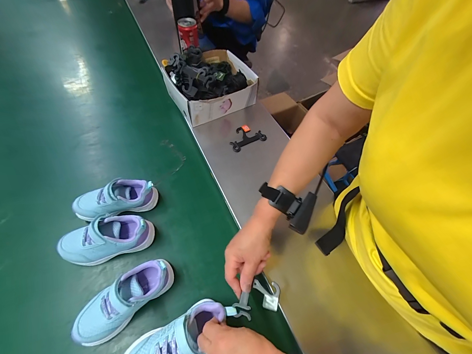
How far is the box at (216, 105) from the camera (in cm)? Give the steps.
Opposite edges: (173, 101), (251, 69)
Physical span across the view: about 24.5 cm
Span in the image = sqrt((251 - 173)^2 + (101 - 69)^2) = 84 px
Focal length: about 210 px
Depth = focal length * physical span / span in the image = 210 * 24.5 / 84 = 61.2 cm
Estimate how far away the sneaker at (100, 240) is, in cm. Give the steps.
Opposite edges: (58, 254), (152, 223)
Physical span across the view: about 18.9 cm
Span in the image = sqrt((152 - 58)^2 + (254 - 223)^2) = 99 px
Depth = focal length * physical span / span in the image = 210 * 18.9 / 99 = 40.1 cm
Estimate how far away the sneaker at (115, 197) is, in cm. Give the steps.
Opposite edges: (72, 205), (157, 190)
Physical span across the view: about 18.4 cm
Span in the image = sqrt((157 - 72)^2 + (205 - 190)^2) = 86 px
Depth = focal length * physical span / span in the image = 210 * 18.4 / 86 = 44.9 cm
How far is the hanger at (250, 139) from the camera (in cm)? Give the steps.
Opposite edges: (229, 144), (260, 131)
Physical span across the view: about 9.3 cm
Span in the image = sqrt((260 - 229)^2 + (144 - 131)^2) = 34 px
Depth = focal length * physical span / span in the image = 210 * 9.3 / 34 = 57.4 cm
